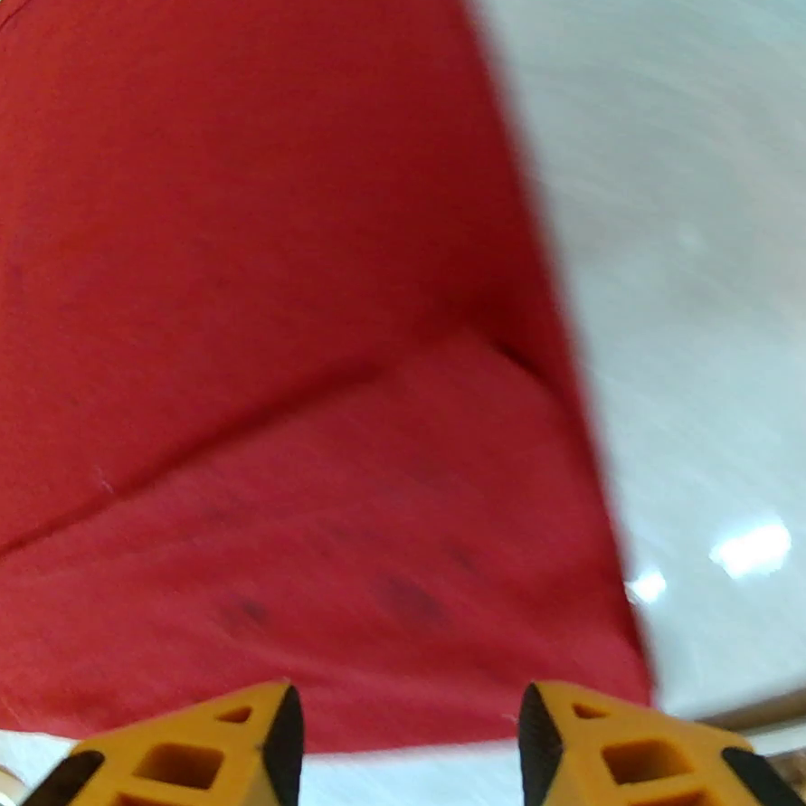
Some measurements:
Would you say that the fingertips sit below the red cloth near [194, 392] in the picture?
yes
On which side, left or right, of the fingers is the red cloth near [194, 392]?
left
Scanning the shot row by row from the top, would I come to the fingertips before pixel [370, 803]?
yes
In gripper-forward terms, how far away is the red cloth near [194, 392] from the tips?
0.116 m
